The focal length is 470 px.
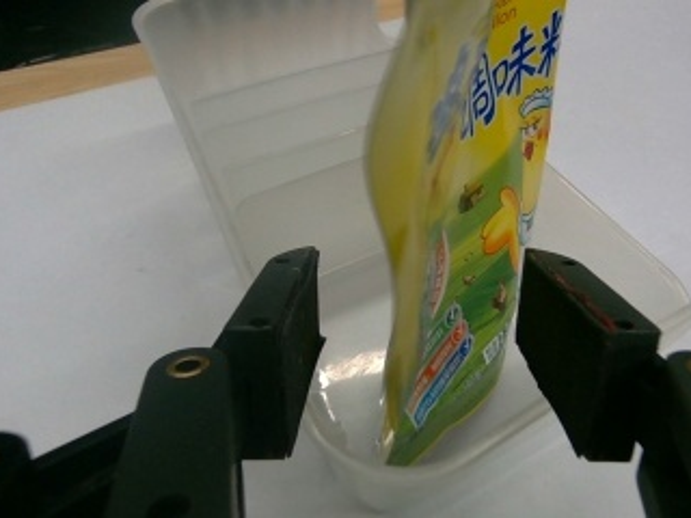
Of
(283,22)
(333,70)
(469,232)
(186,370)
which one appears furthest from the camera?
(333,70)

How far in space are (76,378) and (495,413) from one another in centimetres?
17.8

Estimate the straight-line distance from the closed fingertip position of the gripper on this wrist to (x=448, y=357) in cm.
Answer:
5.3

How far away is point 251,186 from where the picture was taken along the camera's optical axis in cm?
25.1

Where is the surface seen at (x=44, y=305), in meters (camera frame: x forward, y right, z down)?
(0.231, -0.142, 0.022)

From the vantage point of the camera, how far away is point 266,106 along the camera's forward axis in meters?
0.264

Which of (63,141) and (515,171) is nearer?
(515,171)

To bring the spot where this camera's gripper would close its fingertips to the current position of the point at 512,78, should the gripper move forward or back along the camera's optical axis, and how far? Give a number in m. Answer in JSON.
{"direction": "forward", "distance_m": 0.023}

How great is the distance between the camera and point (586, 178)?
0.273 metres

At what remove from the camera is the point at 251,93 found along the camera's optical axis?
26.1 centimetres

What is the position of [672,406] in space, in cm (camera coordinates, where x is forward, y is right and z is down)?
(6.1, 4.5, 2.0)

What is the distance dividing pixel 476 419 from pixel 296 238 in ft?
0.401

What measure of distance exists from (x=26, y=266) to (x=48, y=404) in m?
0.082

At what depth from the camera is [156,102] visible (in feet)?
1.091

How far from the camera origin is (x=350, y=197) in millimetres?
256

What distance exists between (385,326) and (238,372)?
147 millimetres

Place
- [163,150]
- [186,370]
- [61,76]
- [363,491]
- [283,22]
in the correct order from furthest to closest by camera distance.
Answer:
[61,76] → [163,150] → [283,22] → [363,491] → [186,370]

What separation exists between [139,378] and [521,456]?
0.529 ft

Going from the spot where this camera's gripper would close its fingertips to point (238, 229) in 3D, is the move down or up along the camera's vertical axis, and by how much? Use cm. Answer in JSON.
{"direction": "up", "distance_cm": 2.2}

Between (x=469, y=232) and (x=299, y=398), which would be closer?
(x=299, y=398)

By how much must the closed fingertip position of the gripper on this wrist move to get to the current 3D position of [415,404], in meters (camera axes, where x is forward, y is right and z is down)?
(0.044, 0.007, 0.042)

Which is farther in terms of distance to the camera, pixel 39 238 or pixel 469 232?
pixel 39 238

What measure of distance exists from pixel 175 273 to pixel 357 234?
9.3 centimetres

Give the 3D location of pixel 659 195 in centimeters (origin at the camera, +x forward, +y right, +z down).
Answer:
(26.3, 18.5, -3.8)

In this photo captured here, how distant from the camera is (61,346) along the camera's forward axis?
0.712 feet

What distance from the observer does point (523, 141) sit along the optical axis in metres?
0.150

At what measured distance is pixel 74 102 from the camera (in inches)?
13.14
